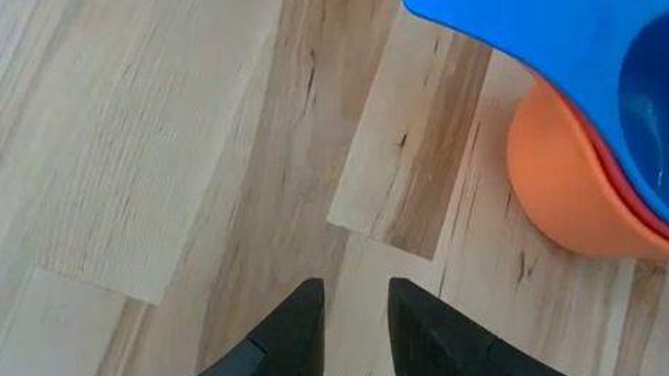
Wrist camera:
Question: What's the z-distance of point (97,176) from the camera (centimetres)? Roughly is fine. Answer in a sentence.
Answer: The camera is separated from point (97,176) by 16 centimetres.

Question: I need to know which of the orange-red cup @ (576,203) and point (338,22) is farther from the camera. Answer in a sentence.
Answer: Of the two, the orange-red cup @ (576,203) and point (338,22), the farther is point (338,22).

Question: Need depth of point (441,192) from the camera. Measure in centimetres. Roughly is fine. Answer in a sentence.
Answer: From the lens, point (441,192) is about 18 centimetres away.

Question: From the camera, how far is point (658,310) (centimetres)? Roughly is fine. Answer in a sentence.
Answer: The distance from the camera to point (658,310) is 20 centimetres.

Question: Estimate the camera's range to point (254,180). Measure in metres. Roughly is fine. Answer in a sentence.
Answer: Point (254,180) is at a depth of 0.17 metres.

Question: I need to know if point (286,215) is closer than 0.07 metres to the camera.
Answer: no

